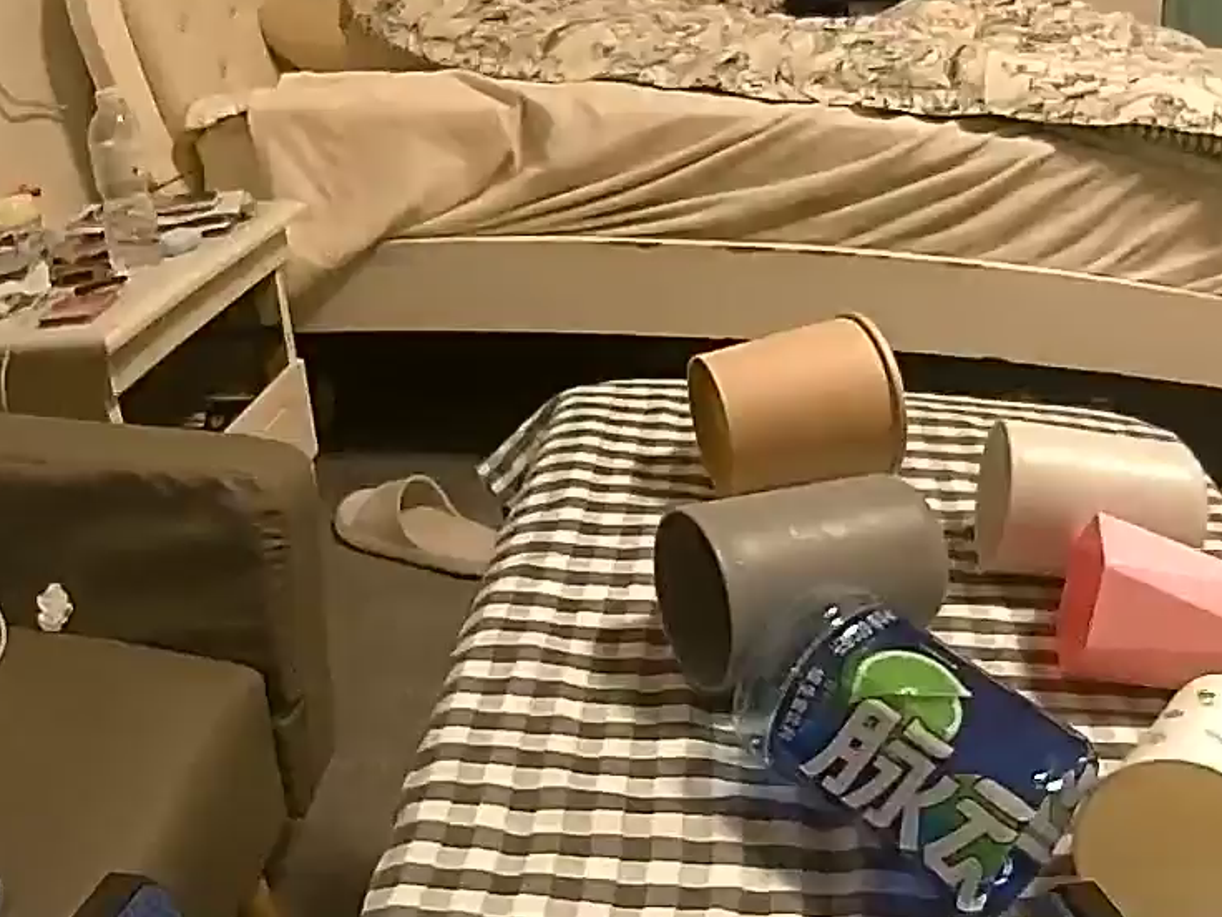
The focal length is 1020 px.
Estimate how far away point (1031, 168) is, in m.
1.18
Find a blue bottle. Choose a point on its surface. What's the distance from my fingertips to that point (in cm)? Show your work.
Where the fingertips would meet: at (595, 865), depth ~ 13.1 cm
Blue bottle: at (912, 766), depth ~ 29.0 cm
Forward = object depth - fingertip depth = 29.0 - 13.1 = 15.9 cm
Right of the fingertips ~ 9.4 cm
Down from the fingertips ~ 1.5 cm
Straight-line distance = sqrt(forward**2 + right**2 + down**2) = sqrt(15.9**2 + 9.4**2 + 1.5**2) = 18.5 cm
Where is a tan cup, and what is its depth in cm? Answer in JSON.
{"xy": [796, 401], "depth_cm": 47.2}
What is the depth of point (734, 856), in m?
0.33
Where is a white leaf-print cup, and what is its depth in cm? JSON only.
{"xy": [1194, 808], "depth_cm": 26.6}
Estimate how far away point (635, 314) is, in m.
1.36
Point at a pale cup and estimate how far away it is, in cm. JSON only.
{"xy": [1094, 492], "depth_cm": 41.0}
